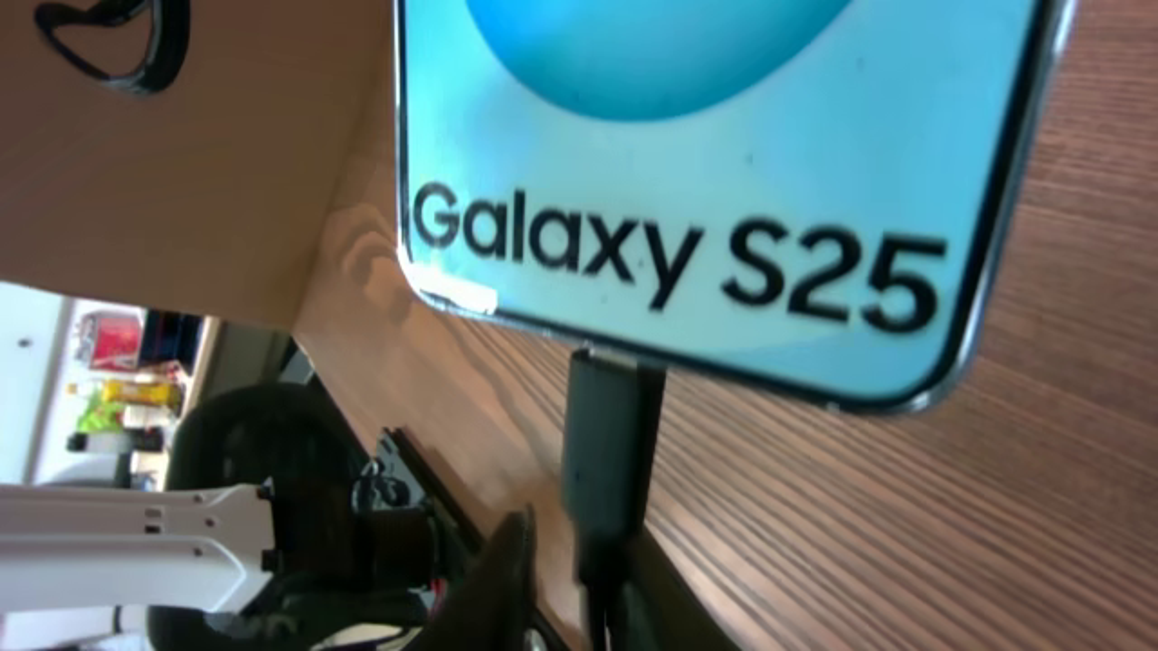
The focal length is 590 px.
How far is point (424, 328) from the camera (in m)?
0.59
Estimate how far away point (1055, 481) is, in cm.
22.0
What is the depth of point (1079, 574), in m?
0.21
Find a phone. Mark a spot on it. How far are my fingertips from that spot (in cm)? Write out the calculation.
Where the fingertips would meet: pixel (572, 539), depth ≈ 9.5 cm
Phone: pixel (710, 178), depth ≈ 5.8 cm
Ahead = object depth - fingertip depth = 5.8 - 9.5 = -3.7 cm
Right of the fingertips ≈ 1.4 cm
Down from the fingertips ≈ -4.9 cm
Total distance = √(ahead² + right² + down²) = √((-3.7)² + 1.4² + (-4.9)²) = 6.3 cm
